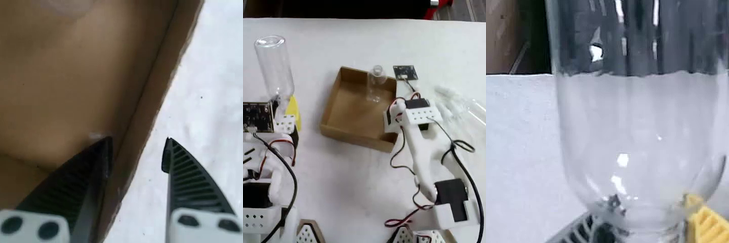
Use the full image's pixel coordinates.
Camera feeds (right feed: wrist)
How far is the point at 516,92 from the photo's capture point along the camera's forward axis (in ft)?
1.697

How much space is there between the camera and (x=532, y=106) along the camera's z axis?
1.610 ft

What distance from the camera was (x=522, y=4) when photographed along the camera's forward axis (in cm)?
181.5

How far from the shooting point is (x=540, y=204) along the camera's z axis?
36.6 cm

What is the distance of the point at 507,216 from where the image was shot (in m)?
0.357

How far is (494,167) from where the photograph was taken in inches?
16.12

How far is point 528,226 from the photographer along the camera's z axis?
34.8 centimetres

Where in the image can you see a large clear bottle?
[634, 84]

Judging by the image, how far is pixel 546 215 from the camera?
355mm
